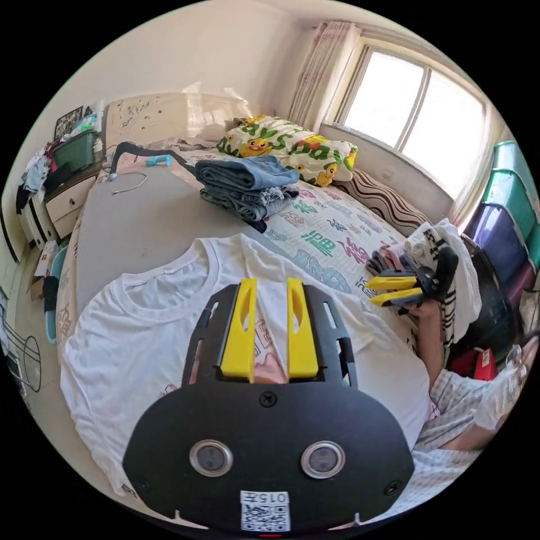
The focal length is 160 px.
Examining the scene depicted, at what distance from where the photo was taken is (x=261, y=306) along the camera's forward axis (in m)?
0.328

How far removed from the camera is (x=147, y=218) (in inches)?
16.95

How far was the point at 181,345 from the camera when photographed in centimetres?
23.7

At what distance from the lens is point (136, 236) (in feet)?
1.206

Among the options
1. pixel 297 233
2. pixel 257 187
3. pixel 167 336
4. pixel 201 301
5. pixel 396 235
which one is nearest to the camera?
pixel 167 336

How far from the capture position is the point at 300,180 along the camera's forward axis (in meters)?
1.113

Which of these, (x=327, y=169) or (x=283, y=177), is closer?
(x=283, y=177)

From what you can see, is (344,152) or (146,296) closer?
(146,296)

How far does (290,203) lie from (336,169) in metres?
0.766

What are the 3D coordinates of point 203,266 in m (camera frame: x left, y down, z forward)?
(0.163, -0.019, 0.356)

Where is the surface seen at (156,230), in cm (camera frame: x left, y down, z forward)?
(36.1, -13.9, 40.4)

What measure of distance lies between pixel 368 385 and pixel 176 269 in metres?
0.511

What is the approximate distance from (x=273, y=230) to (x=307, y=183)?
886 millimetres

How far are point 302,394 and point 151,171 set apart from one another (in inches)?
50.77

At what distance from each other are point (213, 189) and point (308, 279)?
0.473 metres

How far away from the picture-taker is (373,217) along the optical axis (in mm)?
1100

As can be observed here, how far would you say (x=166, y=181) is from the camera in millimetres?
649

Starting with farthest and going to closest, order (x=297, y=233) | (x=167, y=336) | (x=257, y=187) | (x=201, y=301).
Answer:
(x=297, y=233) > (x=257, y=187) > (x=201, y=301) > (x=167, y=336)

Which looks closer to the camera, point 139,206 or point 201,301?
point 201,301

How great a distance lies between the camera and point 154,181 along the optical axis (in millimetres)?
632

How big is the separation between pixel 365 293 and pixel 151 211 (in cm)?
82.0

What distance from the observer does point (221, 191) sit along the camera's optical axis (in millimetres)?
507

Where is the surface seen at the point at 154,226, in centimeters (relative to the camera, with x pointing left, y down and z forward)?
(37.8, -15.4, 41.2)
